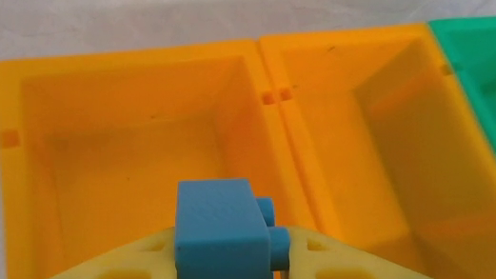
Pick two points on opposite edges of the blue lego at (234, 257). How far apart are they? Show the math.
True span: about 2.3 cm
Edges: (175, 257), (287, 257)
Span in the image = 287 - 175 = 112 px
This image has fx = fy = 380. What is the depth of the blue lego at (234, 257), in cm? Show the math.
Depth = focal length * true span / span in the image = 380 * 2.3 / 112 = 7.8 cm
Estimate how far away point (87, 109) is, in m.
0.19
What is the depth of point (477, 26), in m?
0.25
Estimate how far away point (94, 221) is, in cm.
20.7
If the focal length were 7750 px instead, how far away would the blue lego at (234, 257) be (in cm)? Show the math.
Depth = focal length * true span / span in the image = 7750 * 2.3 / 112 = 159.2 cm
